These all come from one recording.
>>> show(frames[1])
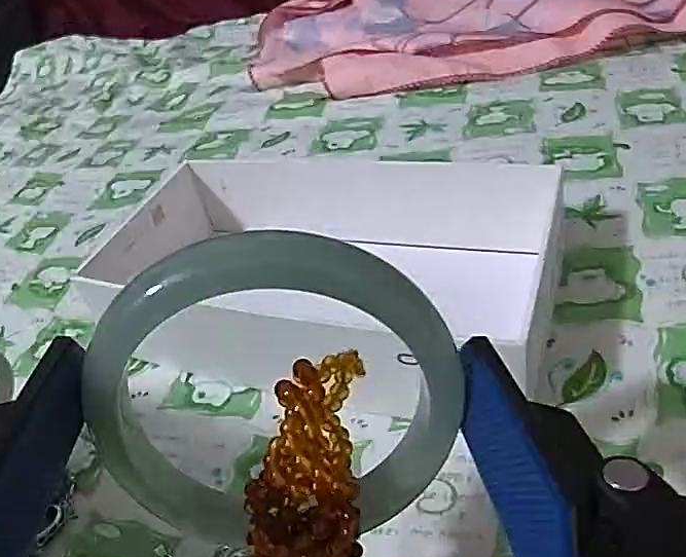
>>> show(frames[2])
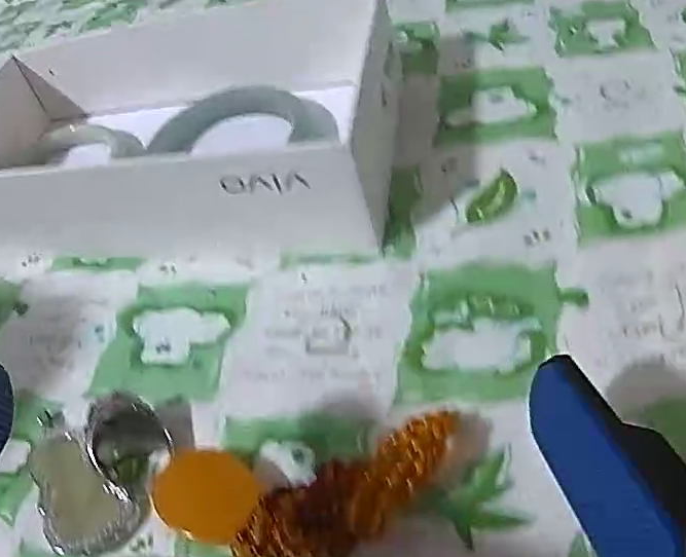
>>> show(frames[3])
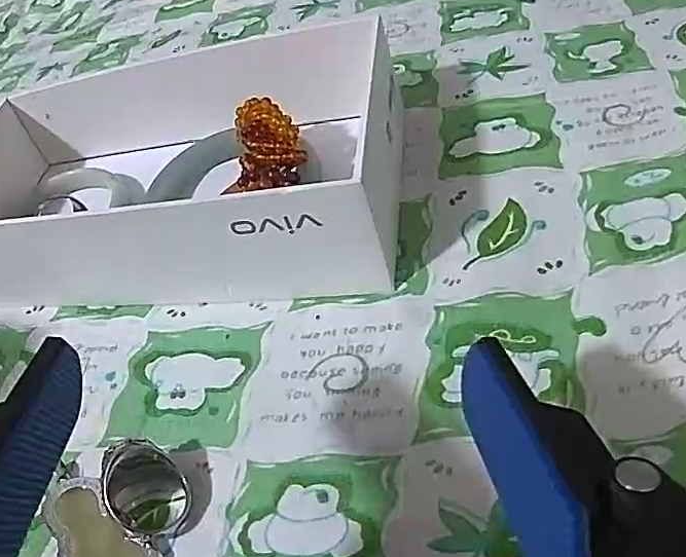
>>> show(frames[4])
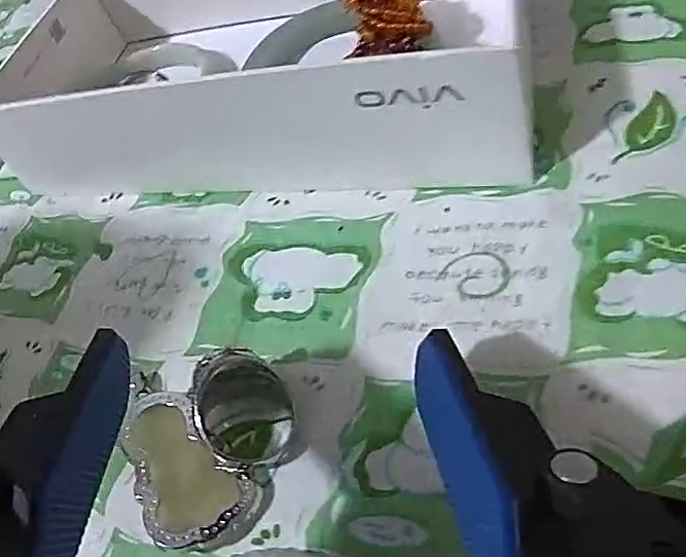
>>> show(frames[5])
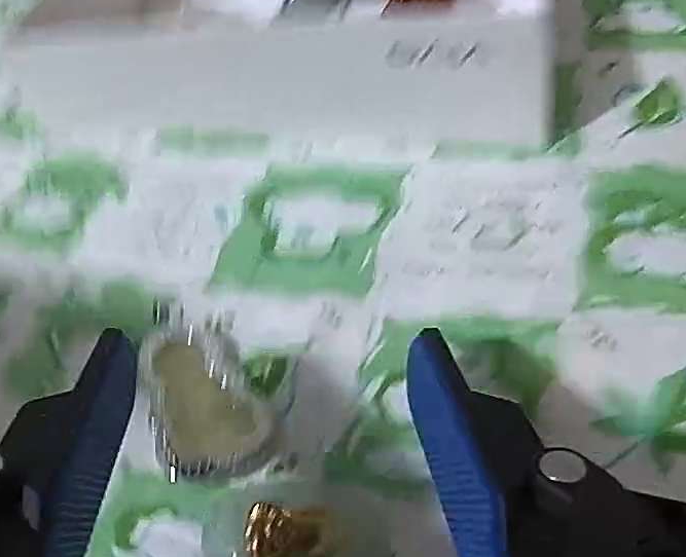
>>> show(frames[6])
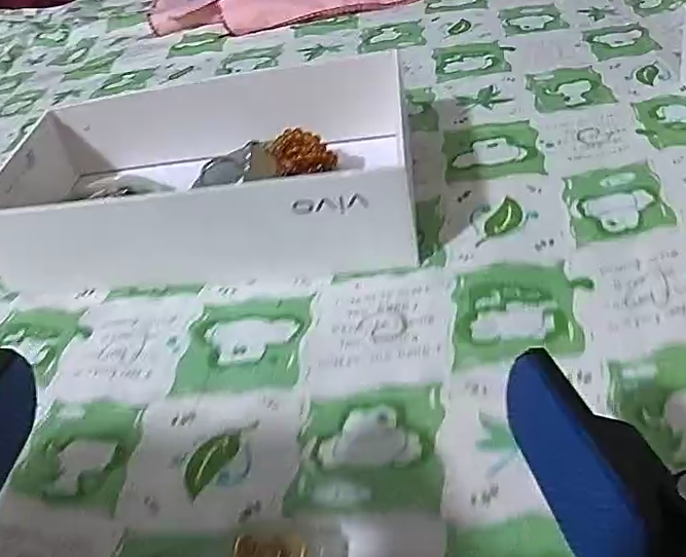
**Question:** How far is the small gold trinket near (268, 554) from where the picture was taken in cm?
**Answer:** around 15.9 cm

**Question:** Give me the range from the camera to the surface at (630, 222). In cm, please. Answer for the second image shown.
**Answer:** around 17.4 cm

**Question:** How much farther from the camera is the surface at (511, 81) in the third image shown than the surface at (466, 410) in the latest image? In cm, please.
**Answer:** 6.0 cm

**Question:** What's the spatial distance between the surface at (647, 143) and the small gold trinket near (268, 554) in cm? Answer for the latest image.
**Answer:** around 22.6 cm

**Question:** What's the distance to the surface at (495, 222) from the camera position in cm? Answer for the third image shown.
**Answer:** around 19.6 cm

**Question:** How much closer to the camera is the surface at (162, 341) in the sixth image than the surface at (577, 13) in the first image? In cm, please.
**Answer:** 17.5 cm

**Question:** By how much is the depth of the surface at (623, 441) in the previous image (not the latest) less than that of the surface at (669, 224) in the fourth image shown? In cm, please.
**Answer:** 2.0 cm

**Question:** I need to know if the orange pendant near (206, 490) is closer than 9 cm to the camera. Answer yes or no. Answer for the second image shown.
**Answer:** no

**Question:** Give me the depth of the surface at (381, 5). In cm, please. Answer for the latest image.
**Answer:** around 42.1 cm

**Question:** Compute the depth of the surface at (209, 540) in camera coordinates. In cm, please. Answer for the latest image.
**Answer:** around 16.5 cm

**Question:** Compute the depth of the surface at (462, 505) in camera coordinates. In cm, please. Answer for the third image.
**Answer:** around 14.2 cm

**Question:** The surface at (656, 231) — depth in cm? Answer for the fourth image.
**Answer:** around 14.0 cm

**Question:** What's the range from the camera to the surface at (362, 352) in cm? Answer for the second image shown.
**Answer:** around 17.1 cm

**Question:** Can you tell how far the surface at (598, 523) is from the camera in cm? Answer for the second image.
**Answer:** around 8.6 cm

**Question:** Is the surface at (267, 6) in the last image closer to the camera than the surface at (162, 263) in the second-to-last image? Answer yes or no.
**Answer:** no

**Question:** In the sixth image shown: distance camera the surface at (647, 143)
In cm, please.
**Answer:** around 25.6 cm

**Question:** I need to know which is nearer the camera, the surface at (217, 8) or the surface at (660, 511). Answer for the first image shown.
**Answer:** the surface at (660, 511)

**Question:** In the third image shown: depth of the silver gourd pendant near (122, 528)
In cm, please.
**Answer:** around 15.5 cm

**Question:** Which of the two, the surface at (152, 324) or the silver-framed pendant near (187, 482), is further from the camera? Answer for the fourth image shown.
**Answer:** the surface at (152, 324)

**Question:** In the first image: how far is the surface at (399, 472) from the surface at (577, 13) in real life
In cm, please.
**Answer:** around 39.1 cm

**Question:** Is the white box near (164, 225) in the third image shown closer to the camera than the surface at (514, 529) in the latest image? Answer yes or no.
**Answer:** no

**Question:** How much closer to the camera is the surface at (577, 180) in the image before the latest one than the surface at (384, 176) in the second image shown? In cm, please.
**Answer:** 4.1 cm

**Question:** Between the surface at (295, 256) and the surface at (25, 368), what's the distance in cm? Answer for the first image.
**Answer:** around 22.7 cm

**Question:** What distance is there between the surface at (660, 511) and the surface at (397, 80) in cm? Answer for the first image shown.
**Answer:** around 37.5 cm

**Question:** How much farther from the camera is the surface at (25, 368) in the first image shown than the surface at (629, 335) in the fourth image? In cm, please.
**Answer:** 15.0 cm

